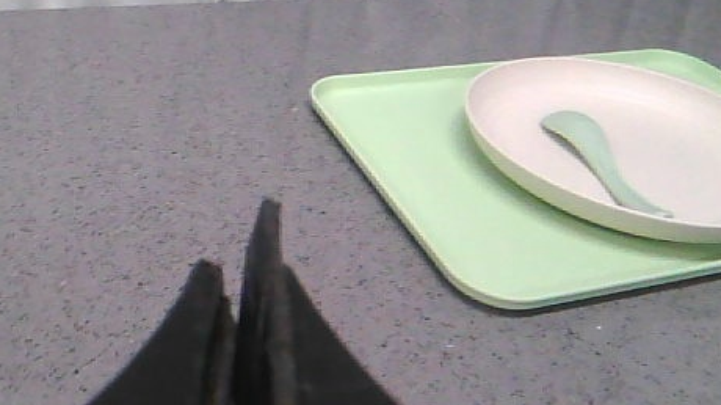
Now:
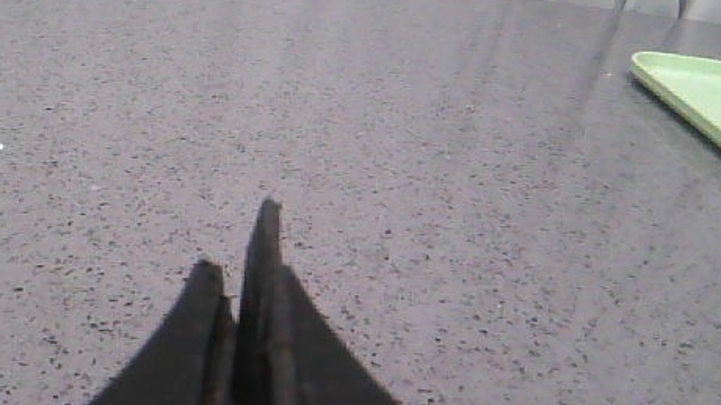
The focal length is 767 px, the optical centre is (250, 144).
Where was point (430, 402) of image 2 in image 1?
out of view
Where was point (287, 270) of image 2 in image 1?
on the gripper
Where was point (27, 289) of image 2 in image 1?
out of view
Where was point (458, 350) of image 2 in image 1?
out of view
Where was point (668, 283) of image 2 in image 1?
hidden
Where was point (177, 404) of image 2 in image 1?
on the gripper
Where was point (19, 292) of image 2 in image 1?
out of view
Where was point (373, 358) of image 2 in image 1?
out of view
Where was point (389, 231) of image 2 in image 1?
out of view
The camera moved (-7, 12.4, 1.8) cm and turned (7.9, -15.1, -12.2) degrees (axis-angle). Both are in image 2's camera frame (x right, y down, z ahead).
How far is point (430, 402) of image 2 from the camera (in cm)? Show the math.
In image 1: out of view, so can't triangulate
Depth ≈ 22.3 cm
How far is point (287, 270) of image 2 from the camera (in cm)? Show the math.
In image 1: it moves with the camera, so can't triangulate
Depth ≈ 11.3 cm
